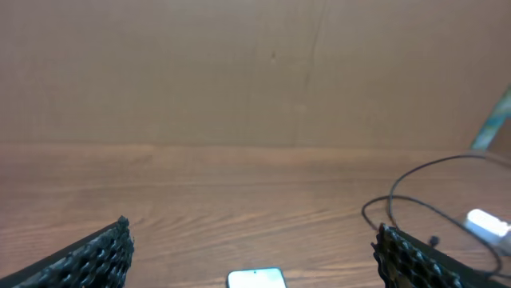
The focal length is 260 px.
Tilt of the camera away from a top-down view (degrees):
63 degrees
